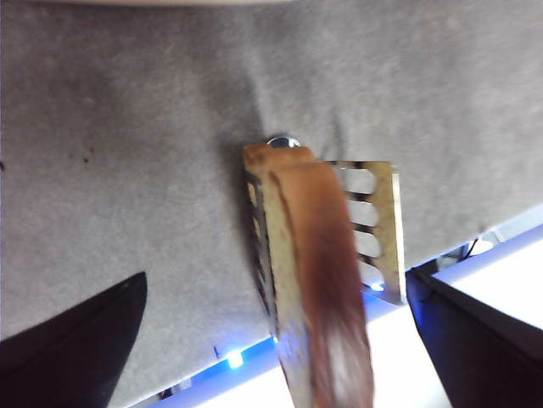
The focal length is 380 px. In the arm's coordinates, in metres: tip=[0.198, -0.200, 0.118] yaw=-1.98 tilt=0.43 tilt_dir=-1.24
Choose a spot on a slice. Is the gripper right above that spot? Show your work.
Slice: at (314, 281)
Where the gripper would land: (277, 282)
Error right in the picture ≈ 0.000 m
Error up in the picture ≈ 0.009 m
Picture right, in the arm's axes = (cos(yaw), sin(yaw)) = (cos(-1.98), sin(-1.98)) = (-0.398, -0.917)
Picture up, in the arm's axes = (-sin(yaw), cos(yaw)) = (0.917, -0.398)
Move = error right * picture right + error up * picture up = 0.000 * (-0.398, -0.917) + 0.009 * (0.917, -0.398) = (0.008, -0.004) m
Goal = tip + move = (0.198, -0.200) + (0.008, -0.004) = (0.206, -0.204) m
Distance to move = sqrt(0.008^2 + (-0.004)^2) = 0.009 m
Lined up (within 0.02 m)? 0.009 < 0.02, so yes
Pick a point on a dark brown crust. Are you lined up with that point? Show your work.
Dark brown crust: at (317, 255)
Where the gripper would land: (277, 282)
Error right in the picture ≈ 0.001 m
Error up in the picture ≈ 0.015 m
Picture right, in the arm's axes = (cos(yaw), sin(yaw)) = (cos(-1.98), sin(-1.98)) = (-0.398, -0.917)
Picture up, in the arm's axes = (-sin(yaw), cos(yaw)) = (0.917, -0.398)
Move = error right * picture right + error up * picture up = 0.001 * (-0.398, -0.917) + 0.015 * (0.917, -0.398) = (0.013, -0.007) m
Goal = tip + move = (0.198, -0.200) + (0.013, -0.007) = (0.211, -0.207) m
Distance to move = sqrt(0.013^2 + (-0.007)^2) = 0.015 m
Lined up (within 0.02 m)? 0.015 < 0.02, so yes
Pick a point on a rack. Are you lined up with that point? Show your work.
Rack: at (375, 223)
Where the gripper would land: (277, 282)
Error right in the picture ≈ 0.087 m
Error up in the picture ≈ 0.007 m
Picture right, in the arm's axes = (cos(yaw), sin(yaw)) = (cos(-1.98), sin(-1.98)) = (-0.398, -0.917)
Picture up, in the arm's axes = (-sin(yaw), cos(yaw)) = (0.917, -0.398)
Move = error right * picture right + error up * picture up = 0.087 * (-0.398, -0.917) + 0.007 * (0.917, -0.398) = (-0.028, -0.083) m
Goal = tip + move = (0.198, -0.200) + (-0.028, -0.083) = (0.170, -0.283) m
Distance to move = sqrt((-0.028)^2 + (-0.083)^2) = 0.088 m
Lined up (within 0.02 m)? 0.088 >= 0.02, so no
